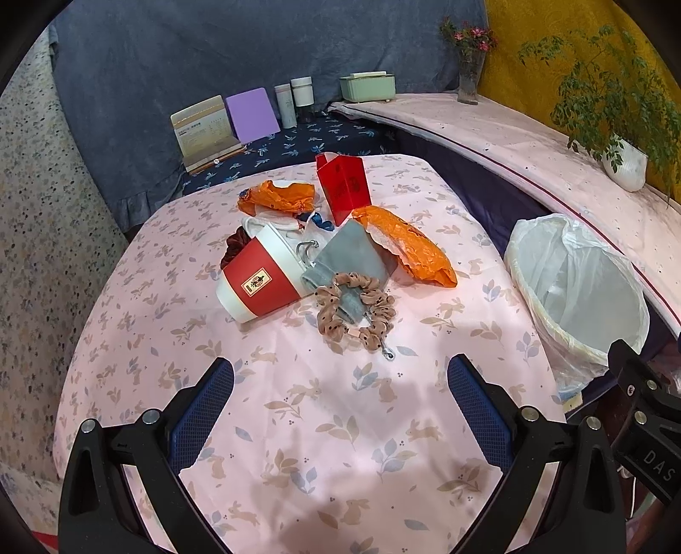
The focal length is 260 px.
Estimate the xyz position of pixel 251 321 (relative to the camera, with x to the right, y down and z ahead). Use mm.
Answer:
(-99, 39, 276)

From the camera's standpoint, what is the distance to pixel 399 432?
0.18 m

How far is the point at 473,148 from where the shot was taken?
470mm

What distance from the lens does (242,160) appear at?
0.72 metres

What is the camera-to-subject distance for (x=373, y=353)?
237 millimetres

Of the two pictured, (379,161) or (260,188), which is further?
(379,161)

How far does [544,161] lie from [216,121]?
1.05m

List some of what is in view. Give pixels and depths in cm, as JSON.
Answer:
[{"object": "card stand", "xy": [204, 128], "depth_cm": 75.4}, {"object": "smaller orange wrapper", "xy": [275, 197], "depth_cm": 26.5}, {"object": "purple board", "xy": [250, 112], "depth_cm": 81.2}, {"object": "upright red box", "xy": [343, 187], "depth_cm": 35.3}, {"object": "grey cloth", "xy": [347, 259], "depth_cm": 26.9}, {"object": "large orange wrapper", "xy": [411, 246], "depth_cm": 25.7}]

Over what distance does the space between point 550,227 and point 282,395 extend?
1.417 feet

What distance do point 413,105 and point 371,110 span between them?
178 mm

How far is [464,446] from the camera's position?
0.548 ft

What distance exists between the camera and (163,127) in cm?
66.6

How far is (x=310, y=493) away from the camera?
0.517ft

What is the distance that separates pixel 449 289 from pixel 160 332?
354mm

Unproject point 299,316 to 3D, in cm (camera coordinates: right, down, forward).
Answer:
(-4.5, 3.1, 27.1)

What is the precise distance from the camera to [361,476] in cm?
16.4

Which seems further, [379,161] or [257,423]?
[379,161]

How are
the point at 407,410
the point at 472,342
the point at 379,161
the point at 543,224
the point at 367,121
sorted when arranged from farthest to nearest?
the point at 367,121 > the point at 379,161 > the point at 543,224 > the point at 472,342 > the point at 407,410
